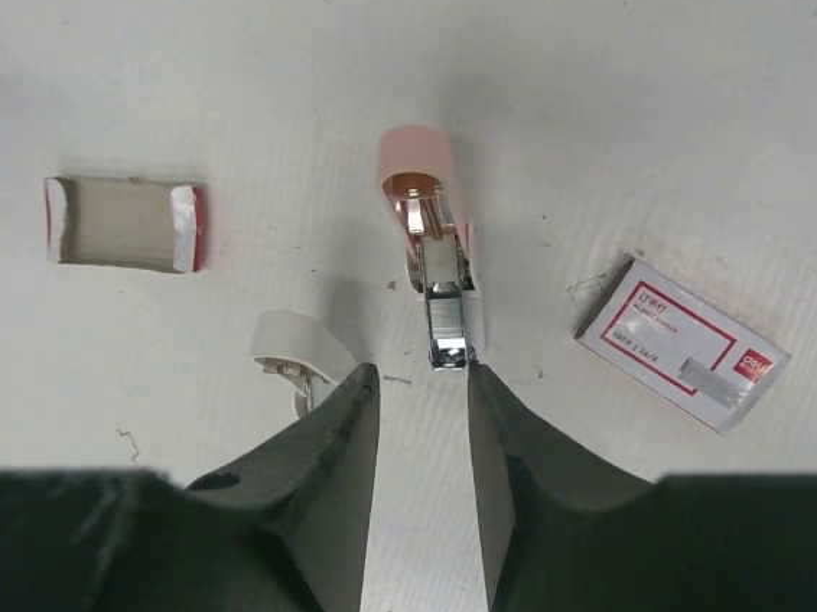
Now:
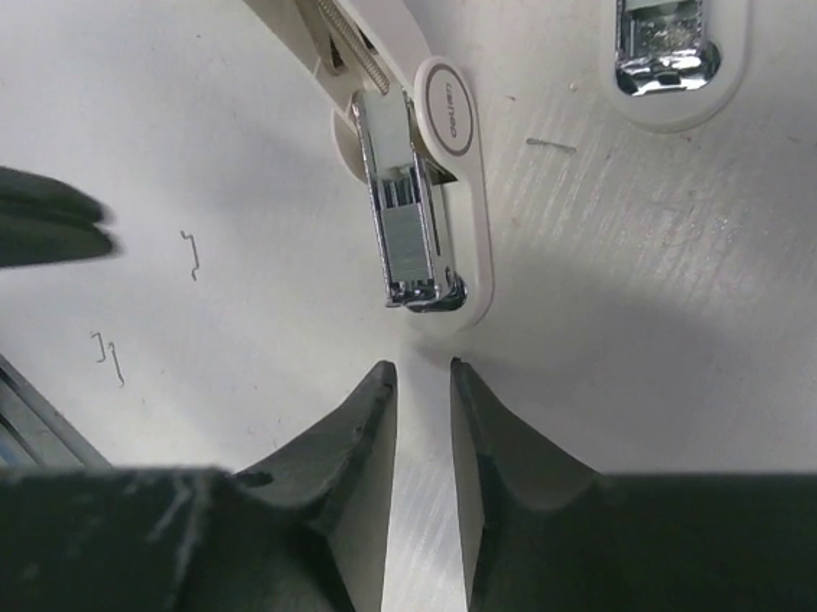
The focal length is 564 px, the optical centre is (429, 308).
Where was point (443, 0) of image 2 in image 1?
[322, 297]
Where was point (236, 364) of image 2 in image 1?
hidden
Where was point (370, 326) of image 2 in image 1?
hidden
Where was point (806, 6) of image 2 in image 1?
[506, 326]
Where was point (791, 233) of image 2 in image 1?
hidden
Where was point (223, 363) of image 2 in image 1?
hidden
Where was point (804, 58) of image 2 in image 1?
[508, 347]
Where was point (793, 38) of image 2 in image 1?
[503, 338]
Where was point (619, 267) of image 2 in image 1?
[440, 440]
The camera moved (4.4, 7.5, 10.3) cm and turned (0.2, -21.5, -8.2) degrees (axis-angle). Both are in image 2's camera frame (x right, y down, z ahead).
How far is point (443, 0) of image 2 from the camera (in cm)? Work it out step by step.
Match in image 1: (322, 297)
Lens distortion: small
Corrected for the turn = (322, 297) rotated by (-0.2, 21.5, 8.2) degrees = (538, 299)
Disparity in y = 299 - 0 = 299 px
Pixels from centre = 299 - 308 = -9 px
Depth = (focal length * move down - pixels from centre * move ahead) / disparity = (564 * 7.5 - (-9) * 10.3) / 299 = (4230 - (-92.7)) / 299 = 4322.7 / 299 = 14.5 cm
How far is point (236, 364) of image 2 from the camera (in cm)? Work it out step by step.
Match in image 1: hidden, so can't triangulate
Estimated depth ~ 20.3 cm
